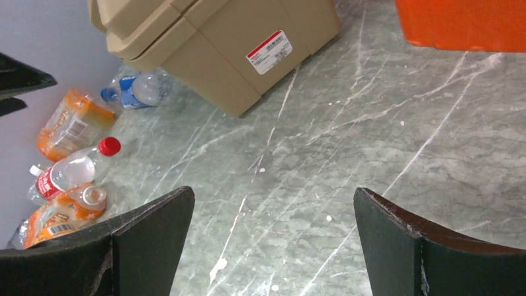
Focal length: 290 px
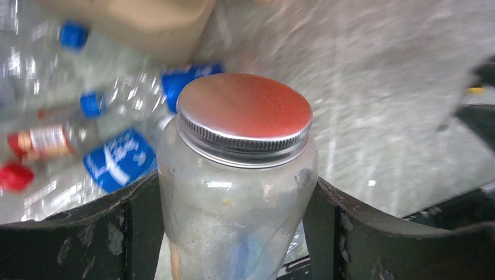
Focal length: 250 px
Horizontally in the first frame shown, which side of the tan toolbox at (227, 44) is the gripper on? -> right
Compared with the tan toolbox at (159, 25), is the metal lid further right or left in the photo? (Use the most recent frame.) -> right
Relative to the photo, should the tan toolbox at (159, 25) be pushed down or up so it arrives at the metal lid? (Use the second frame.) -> down
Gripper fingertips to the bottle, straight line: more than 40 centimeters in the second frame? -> no
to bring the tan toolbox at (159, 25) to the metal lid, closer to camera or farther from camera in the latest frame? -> closer
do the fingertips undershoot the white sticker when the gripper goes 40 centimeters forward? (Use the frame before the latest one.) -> no
